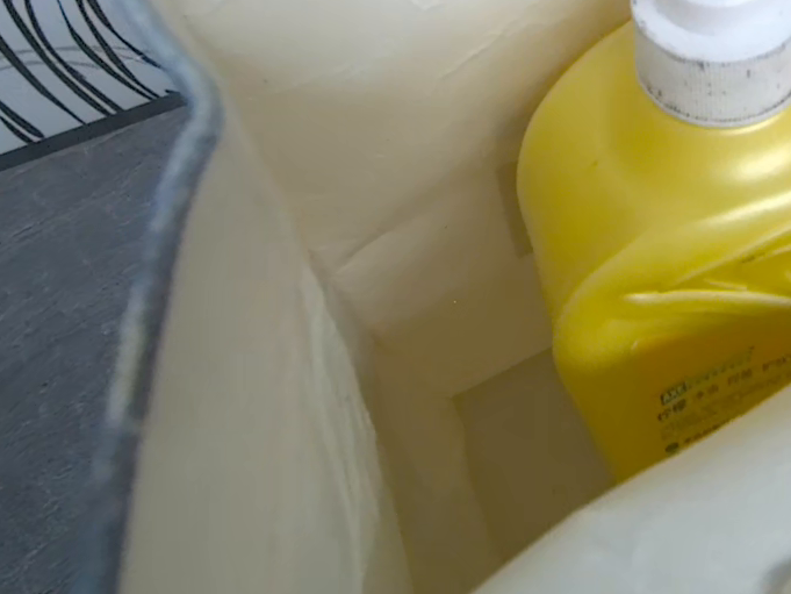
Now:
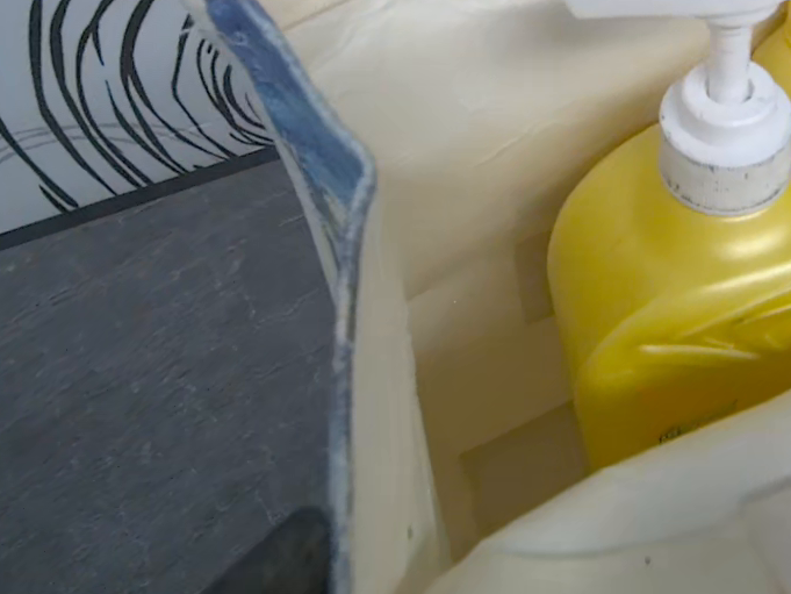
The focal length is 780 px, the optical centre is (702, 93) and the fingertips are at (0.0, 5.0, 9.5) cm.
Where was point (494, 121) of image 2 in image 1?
[456, 22]
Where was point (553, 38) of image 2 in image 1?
out of view
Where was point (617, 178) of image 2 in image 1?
[590, 84]
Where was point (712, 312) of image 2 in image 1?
[715, 250]
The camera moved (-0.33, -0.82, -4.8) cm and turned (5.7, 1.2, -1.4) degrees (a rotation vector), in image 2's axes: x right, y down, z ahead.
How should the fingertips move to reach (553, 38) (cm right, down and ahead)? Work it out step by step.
Match in image 1: out of view, so can't triangulate
Depth by eye ≈ 22.5 cm
Right of the camera = (x - centre x) * depth / focal length = (553 - 702) * 22.5 / 780 = -4.3 cm
Down from the camera = (y - centre y) * depth / focal length = (38 - 93) * 22.5 / 780 = -1.6 cm
From the fingertips = (right, down, depth) - fingertips = (-4.3, -1.6, 22.5) - (0.0, 5.0, 9.5) = (-4.3, -6.6, 13.0) cm
Between the fingers? no
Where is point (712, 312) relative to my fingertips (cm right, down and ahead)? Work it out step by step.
Match in image 1: (715, 250)
Lens distortion: small, but non-square pixels can throw off triangulation
Depth by eye ≈ 20.1 cm
Right of the camera ≈ 0.3 cm
Down from the camera ≈ 5.3 cm
From the fingertips = (right, down, depth) - fingertips = (0.3, 5.3, 20.1) - (0.0, 5.0, 9.5) = (0.3, 0.3, 10.6) cm
Between the fingers? no
